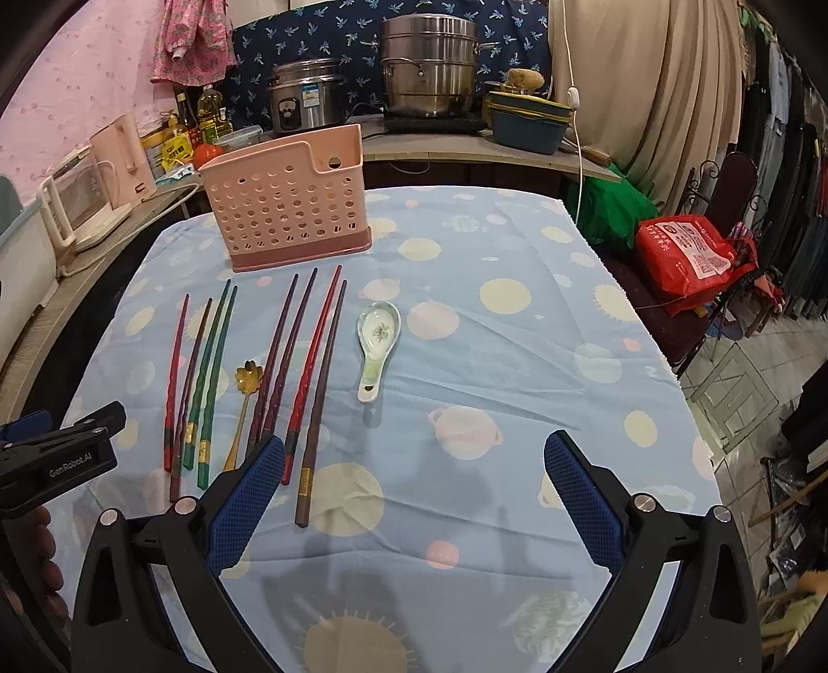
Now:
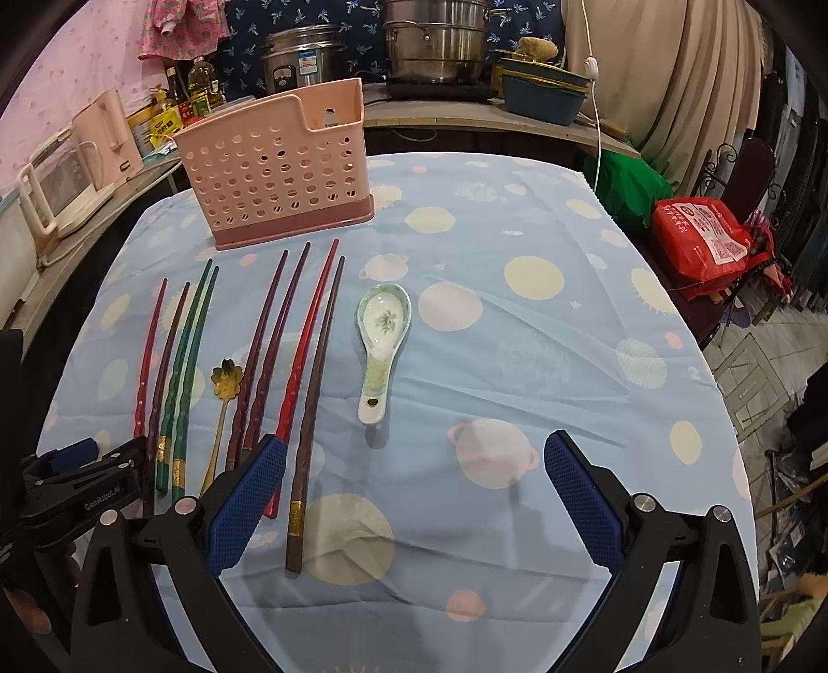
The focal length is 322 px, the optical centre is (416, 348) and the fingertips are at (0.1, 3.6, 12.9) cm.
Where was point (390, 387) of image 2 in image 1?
[383, 382]
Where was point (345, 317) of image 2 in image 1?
[348, 328]
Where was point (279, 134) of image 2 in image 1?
[292, 174]
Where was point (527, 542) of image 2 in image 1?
[495, 502]
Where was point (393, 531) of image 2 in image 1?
[384, 491]
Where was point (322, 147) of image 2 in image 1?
[328, 186]
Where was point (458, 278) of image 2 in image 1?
[441, 297]
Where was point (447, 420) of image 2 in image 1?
[428, 406]
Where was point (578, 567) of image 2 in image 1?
[540, 526]
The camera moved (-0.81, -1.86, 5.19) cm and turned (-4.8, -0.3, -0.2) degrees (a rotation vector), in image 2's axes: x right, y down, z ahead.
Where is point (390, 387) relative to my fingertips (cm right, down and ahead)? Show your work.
In image 1: (383, 382)
Lens distortion: small
Corrected for the turn = (383, 382) rotated by (4.8, 0.3, 0.2) degrees = (385, 355)
Shift in y = 355 - 387 = -32 px
Pixels from centre = 355 - 348 = 7 px
Depth = (focal length * move down - pixels from centre * move ahead) / shift = (322 * (-1.86) - 7 * 5.19) / (-32) = (-598.92 - 36.33) / (-32) = -635.25 / (-32) = 19.9 cm
Right of the camera = (x - centre x) * depth / focal length = (390 - 416) * 19.9 / 322 = -1.6 cm
Down from the camera = (y - centre y) * depth / focal length = (387 - 348) * 19.9 / 322 = 2.4 cm
From the fingertips = (right, down, depth) - fingertips = (-1.6, 2.4, 19.9) - (0.1, 3.6, 12.9) = (-1.7, -1.2, 7.0) cm
Between the fingers? no
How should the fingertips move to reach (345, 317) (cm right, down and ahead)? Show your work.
In image 1: (348, 328)
Lens distortion: small
Corrected for the turn = (348, 328) rotated by (4.8, 0.3, 0.2) degrees = (349, 301)
Shift in y = 301 - 317 = -16 px
Pixels from centre = 301 - 348 = -47 px
Depth = (focal length * move down - pixels from centre * move ahead) / shift = (322 * (-1.86) - (-47) * 5.19) / (-16) = (-598.92 - (-243.93)) / (-16) = -354.99 / (-16) = 22.2 cm
Right of the camera = (x - centre x) * depth / focal length = (345 - 416) * 22.2 / 322 = -4.9 cm
Down from the camera = (y - centre y) * depth / focal length = (317 - 348) * 22.2 / 322 = -2.1 cm
From the fingertips = (right, down, depth) - fingertips = (-4.9, -2.1, 22.2) - (0.1, 3.6, 12.9) = (-5.0, -5.7, 9.3) cm
Between the fingers? no
